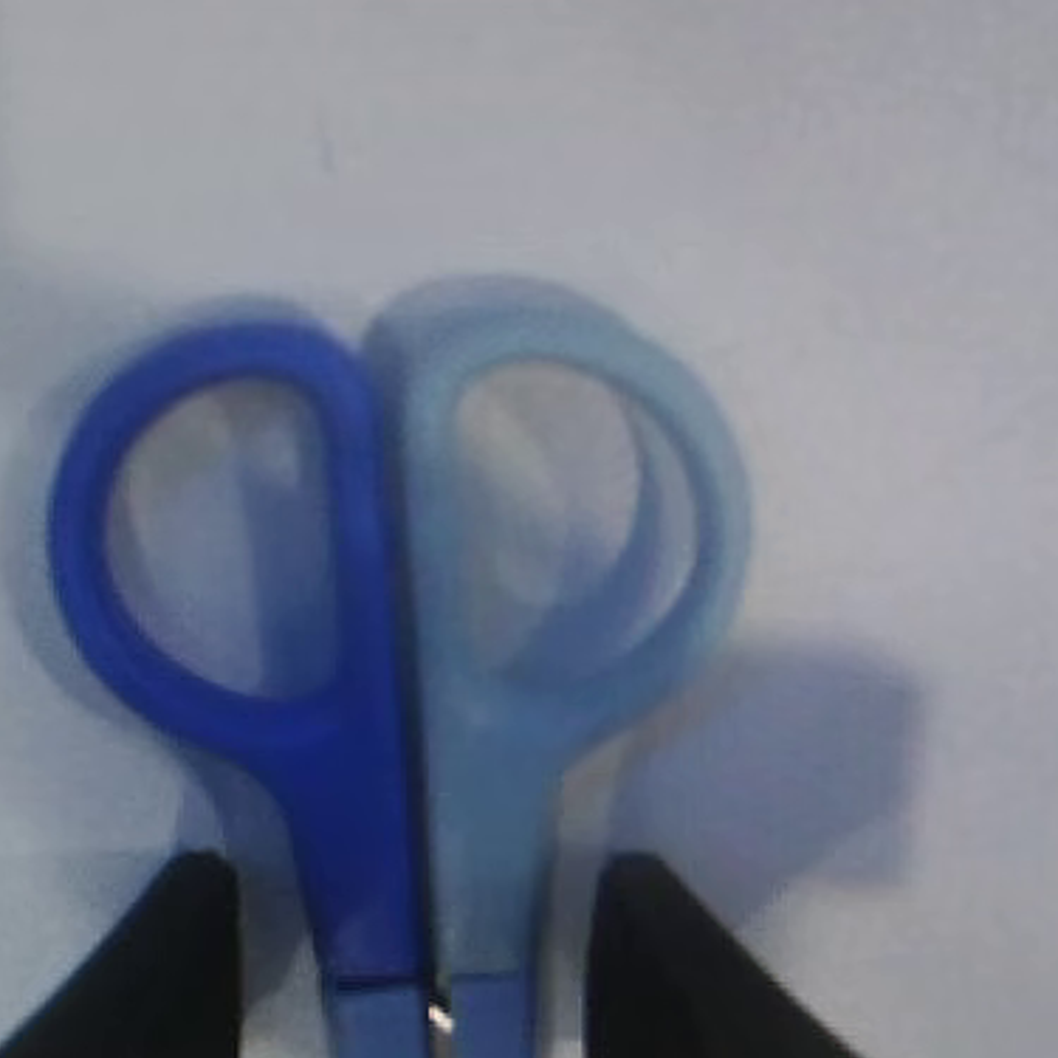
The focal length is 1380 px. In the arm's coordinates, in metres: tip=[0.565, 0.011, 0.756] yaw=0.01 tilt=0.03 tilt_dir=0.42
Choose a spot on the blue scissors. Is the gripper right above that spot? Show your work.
Blue scissors: at (413, 774)
Where the gripper would land: (411, 953)
Gap right in the picture ≈ 0.000 m
Gap up in the picture ≈ 0.021 m
Picture right, in the arm's axes = (cos(yaw), sin(yaw)) = (cos(0.01), sin(0.01)) = (1.000, 0.010)
Picture up, in the arm's axes = (-sin(yaw), cos(yaw)) = (-0.010, 1.000)
Move = gap right · picture right + gap up · picture up = 0.000 · (1.000, 0.010) + 0.021 · (-0.010, 1.000) = (0.000, 0.021) m
New position = tip + move = (0.565, 0.011) + (0.000, 0.021) = (0.565, 0.032) m
Distance to move = √(0.000² + 0.021²) = 0.021 m
Lined up (within 0.02 m)? 0.021 ≥ 0.02, so no
